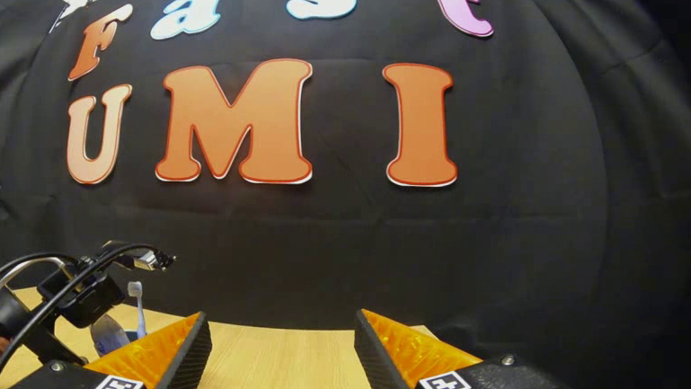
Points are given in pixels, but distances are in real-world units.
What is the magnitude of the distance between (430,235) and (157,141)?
2.110 ft

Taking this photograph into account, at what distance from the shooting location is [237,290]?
553 mm

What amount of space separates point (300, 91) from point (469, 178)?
0.393 metres

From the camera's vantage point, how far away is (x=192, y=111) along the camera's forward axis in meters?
0.549

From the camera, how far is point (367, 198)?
21.66 inches

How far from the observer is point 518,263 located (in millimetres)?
547

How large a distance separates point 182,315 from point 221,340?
0.166 meters

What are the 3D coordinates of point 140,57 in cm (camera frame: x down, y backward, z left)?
(-44.3, -55.7, 53.6)

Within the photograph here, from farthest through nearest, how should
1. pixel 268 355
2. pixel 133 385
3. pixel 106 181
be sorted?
pixel 106 181
pixel 268 355
pixel 133 385

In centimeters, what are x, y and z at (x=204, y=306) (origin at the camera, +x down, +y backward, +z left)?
(29.5, -55.0, 30.5)

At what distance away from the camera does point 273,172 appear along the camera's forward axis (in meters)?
0.549

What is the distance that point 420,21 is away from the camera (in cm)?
54.8

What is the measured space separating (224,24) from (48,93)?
0.722 meters

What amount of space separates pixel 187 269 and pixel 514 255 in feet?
2.389

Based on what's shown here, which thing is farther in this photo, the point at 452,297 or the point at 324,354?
the point at 452,297

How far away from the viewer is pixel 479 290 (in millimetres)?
550

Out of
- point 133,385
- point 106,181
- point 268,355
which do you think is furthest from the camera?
point 106,181

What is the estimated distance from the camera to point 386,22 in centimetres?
55.0

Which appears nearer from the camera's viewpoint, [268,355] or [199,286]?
[268,355]

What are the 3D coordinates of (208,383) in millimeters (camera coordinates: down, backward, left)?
(321, -301, 178)

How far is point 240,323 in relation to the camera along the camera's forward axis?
55.3 cm

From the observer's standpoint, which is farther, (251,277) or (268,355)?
(251,277)

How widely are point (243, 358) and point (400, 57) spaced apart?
2.391 ft
